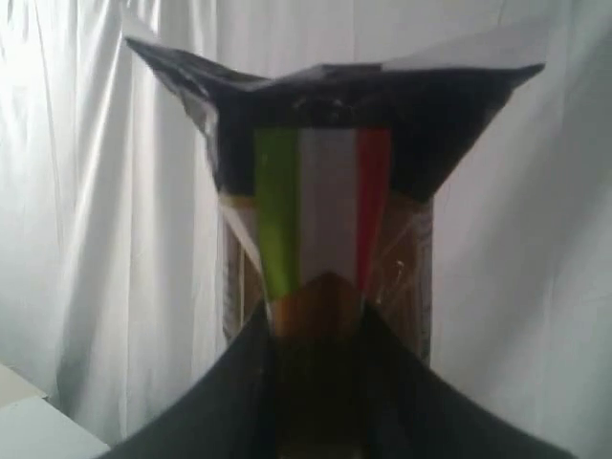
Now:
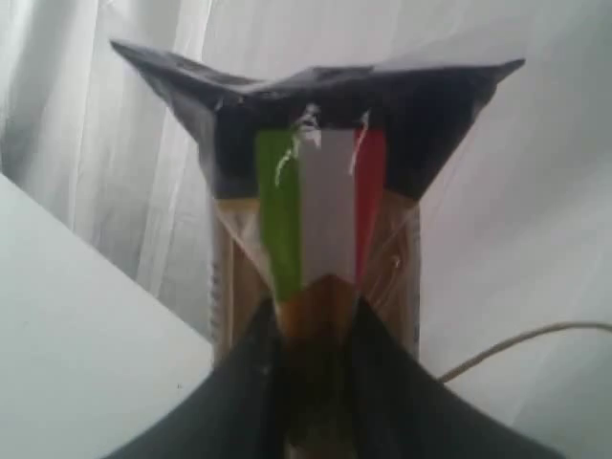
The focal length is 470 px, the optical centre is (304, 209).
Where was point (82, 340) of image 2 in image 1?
out of view
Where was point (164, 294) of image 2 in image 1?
out of view
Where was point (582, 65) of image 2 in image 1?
[475, 285]
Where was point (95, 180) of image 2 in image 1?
[143, 405]
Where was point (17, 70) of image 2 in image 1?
[70, 320]
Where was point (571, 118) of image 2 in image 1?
[481, 321]
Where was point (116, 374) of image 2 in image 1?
out of view
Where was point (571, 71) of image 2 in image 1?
[469, 289]
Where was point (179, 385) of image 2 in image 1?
out of view
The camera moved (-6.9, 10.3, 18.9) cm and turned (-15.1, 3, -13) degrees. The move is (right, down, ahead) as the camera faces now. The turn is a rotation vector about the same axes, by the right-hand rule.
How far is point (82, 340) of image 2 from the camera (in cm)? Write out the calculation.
Match in image 1: out of view, so can't triangulate
Estimated depth ≈ 52.0 cm
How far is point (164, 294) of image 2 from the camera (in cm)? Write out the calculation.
Match in image 1: out of view, so can't triangulate
Estimated depth ≈ 77.2 cm
